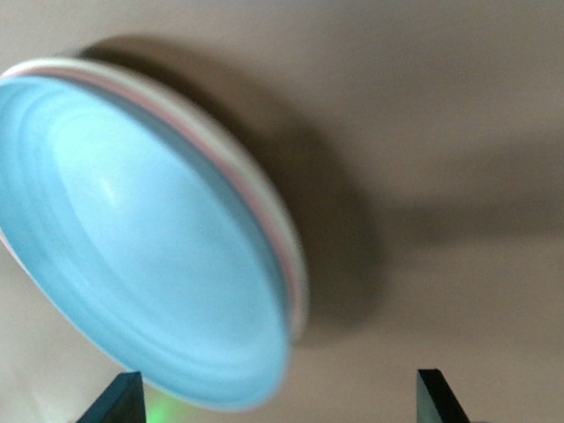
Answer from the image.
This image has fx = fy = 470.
**Question:** Which sits closer to the camera, the point at (428, 19) or the point at (301, 372), in this frame?
A. the point at (428, 19) B. the point at (301, 372)
**Answer:** A.

**Question:** Which sits closer to the camera, the point at (311, 110) or the point at (325, 228), in this frame?
A. the point at (325, 228) B. the point at (311, 110)
**Answer:** B.

**Question:** Tell me the distance between the camera and the beige plate located at (299, 284).
A. 44 centimetres B. 11 centimetres C. 22 centimetres D. 6 centimetres
**Answer:** C.

**Question:** What's the camera's distance to the point at (424, 225)?
A. 41 centimetres B. 4 centimetres C. 9 centimetres D. 20 centimetres
**Answer:** D.

**Question:** how far apart the point at (301, 372) and the point at (316, 218)
A. 59 centimetres B. 23 centimetres C. 14 centimetres D. 37 centimetres
**Answer:** C.

**Question:** Find the real distance, not the image one, between the point at (428, 19) and the beige plate located at (299, 284).
A. 6 centimetres B. 13 centimetres
**Answer:** B.

**Question:** Depth of the point at (428, 298) from the viewer?
A. 43 centimetres B. 83 centimetres C. 22 centimetres
**Answer:** C.

